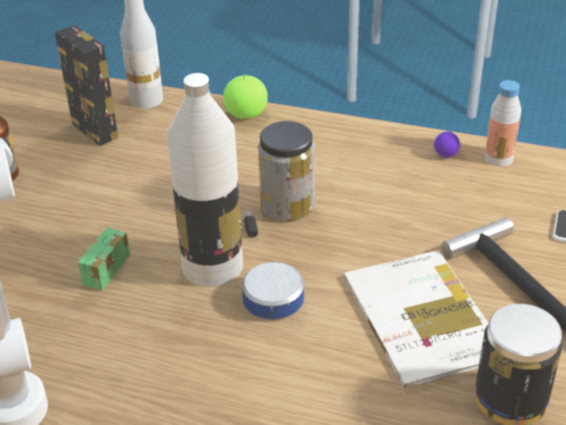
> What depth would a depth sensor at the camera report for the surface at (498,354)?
Roughly 1.09 m.
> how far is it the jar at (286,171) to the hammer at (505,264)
Roughly 0.34 m.
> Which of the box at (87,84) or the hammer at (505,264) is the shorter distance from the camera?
The hammer.
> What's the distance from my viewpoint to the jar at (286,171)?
Roughly 1.38 m.
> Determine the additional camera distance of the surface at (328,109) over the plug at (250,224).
Roughly 1.56 m.
